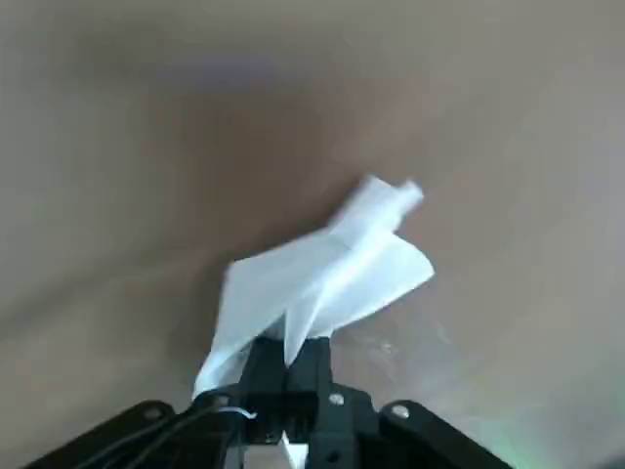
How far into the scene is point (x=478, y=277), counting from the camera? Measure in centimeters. 18.3 cm.
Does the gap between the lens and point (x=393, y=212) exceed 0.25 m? Nope.
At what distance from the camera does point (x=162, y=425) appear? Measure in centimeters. 9.0 cm.
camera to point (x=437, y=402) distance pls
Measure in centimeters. 23.2 cm.
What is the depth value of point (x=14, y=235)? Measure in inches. 4.8 in.
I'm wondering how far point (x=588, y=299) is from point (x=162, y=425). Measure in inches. 9.1 in.
